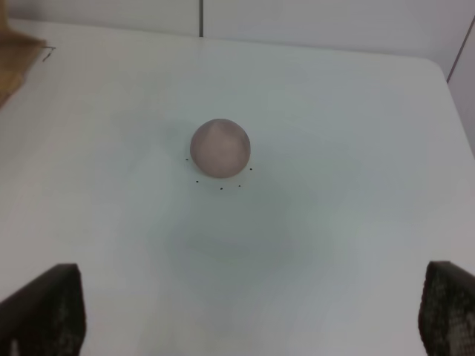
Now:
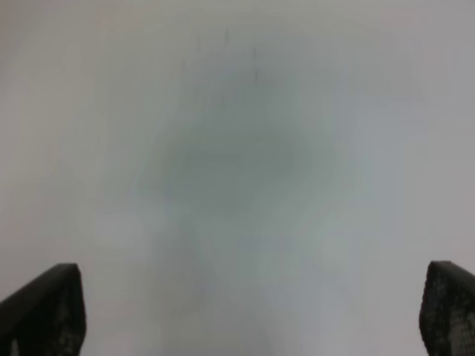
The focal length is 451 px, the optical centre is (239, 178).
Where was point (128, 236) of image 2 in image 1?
[133, 316]
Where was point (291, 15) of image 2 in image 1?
[283, 128]
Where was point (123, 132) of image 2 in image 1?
[134, 222]
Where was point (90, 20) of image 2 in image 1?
[111, 130]
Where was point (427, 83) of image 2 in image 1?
[403, 184]
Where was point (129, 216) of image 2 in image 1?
[135, 297]
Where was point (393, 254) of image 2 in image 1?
[383, 335]
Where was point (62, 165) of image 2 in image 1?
[77, 250]
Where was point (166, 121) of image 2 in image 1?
[173, 212]
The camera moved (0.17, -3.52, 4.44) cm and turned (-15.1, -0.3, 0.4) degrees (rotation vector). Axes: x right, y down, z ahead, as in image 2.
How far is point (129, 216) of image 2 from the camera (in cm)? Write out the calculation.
Same point in image 1: (135, 297)
Lens distortion: small
Without the rotation = (135, 297) rotated by (15.1, 0.3, -0.4) degrees = (141, 176)
Parallax in y = 176 − 216 = -40 px
Pixels from centre = 176 − 178 = -2 px
Depth = (focal length × move down − pixels from centre × move ahead) / parallax = (451 × (-3.52) − (-2) × 4.44) / (-40) = (-1587.52 − (-8.88)) / (-40) = -1578.64 / (-40) = 39.5 cm
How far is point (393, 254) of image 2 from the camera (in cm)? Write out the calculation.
Same point in image 1: (383, 335)
Lens distortion: small
Without the rotation = (383, 335) rotated by (15.1, 0.3, -0.4) degrees = (379, 209)
Parallax in y = 209 − 254 = -45 px
Pixels from centre = 209 − 178 = 31 px
Depth = (focal length × move down − pixels from centre × move ahead) / parallax = (451 × (-3.52) − 31 × 4.44) / (-45) = (-1587.52 − 137.64) / (-45) = -1725.16 / (-45) = 38.3 cm
